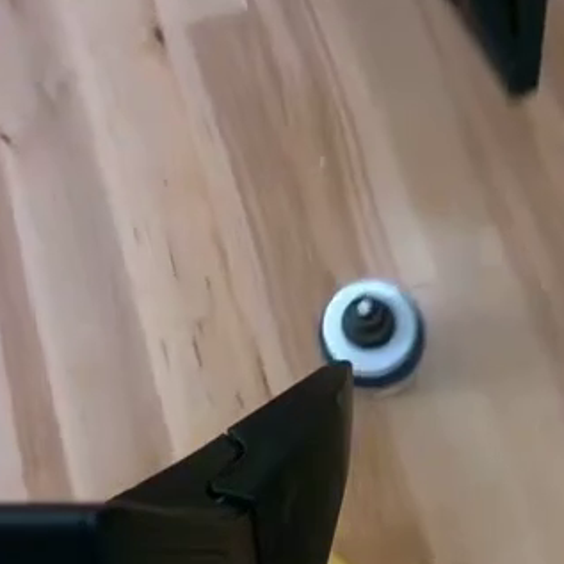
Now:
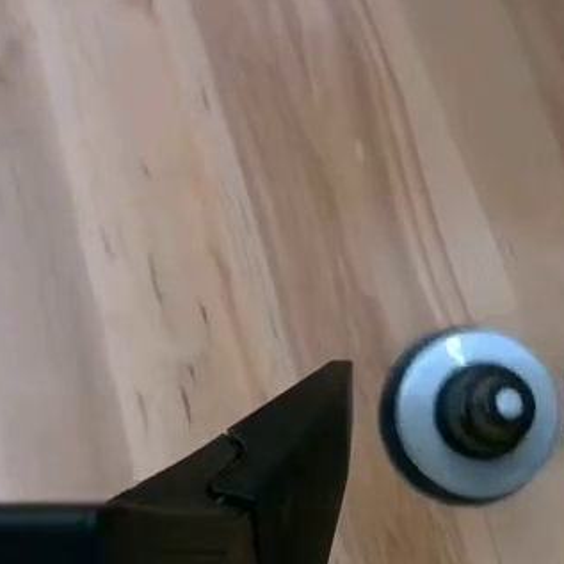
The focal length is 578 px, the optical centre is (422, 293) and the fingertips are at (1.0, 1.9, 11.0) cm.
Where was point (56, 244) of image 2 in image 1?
[99, 235]
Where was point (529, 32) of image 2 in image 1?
[450, 71]
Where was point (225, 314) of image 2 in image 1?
[223, 284]
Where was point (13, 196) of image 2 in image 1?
[66, 200]
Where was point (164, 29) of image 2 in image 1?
[174, 71]
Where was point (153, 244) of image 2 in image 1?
[171, 235]
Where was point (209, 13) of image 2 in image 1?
[208, 58]
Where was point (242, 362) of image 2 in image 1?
[237, 318]
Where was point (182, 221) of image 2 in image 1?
[191, 217]
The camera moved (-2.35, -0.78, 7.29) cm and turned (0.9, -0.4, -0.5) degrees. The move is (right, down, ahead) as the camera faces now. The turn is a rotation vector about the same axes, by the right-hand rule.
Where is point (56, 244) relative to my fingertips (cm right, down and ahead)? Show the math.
In image 1: (99, 235)
Lens distortion: small
Corrected for the turn = (99, 235) rotated by (-0.9, 0.4, 0.5) degrees = (105, 242)
Disparity in x = 105 - 56 = 49 px
Pixels from centre = 105 - 422 = -317 px
Depth = (focal length * move right - pixels from centre * move ahead) / disparity = (578 * (-2.35) - (-317) * 7.29) / 49 = (-1358.3 - (-2310.93)) / 49 = 952.63 / 49 = 19.4 cm
Right of the camera = (x - centre x) * depth / focal length = (56 - 422) * 19.4 / 578 = -12.3 cm
Down from the camera = (y - centre y) * depth / focal length = (244 - 293) * 19.4 / 578 = -1.6 cm
Offset = (right, down, depth) - fingertips = (-12.3, -1.6, 19.4) - (1.0, 1.9, 11.0) = (-13.3, -3.5, 8.4) cm
Would the fingertips close on that exact spot? no
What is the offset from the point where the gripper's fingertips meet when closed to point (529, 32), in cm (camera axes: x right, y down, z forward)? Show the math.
In image 1: (450, 71)
Lens distortion: small
Corrected for the turn = (450, 71) rotated by (-0.9, 0.4, 0.5) degrees = (456, 82)
Disparity in x = 456 - 529 = -73 px
Pixels from centre = 456 - 422 = 34 px
Depth = (focal length * move right - pixels from centre * move ahead) / disparity = (578 * (-2.35) - 34 * 7.29) / (-73) = (-1358.3 - 247.86) / (-73) = -1606.16 / (-73) = 22.0 cm
Right of the camera = (x - centre x) * depth / focal length = (529 - 422) * 22.0 / 578 = 4.1 cm
Down from the camera = (y - centre y) * depth / focal length = (32 - 293) * 22.0 / 578 = -9.9 cm
Offset = (right, down, depth) - fingertips = (4.1, -9.9, 22.0) - (1.0, 1.9, 11.0) = (3.1, -11.8, 11.0) cm
Would the fingertips close on that exact spot? no
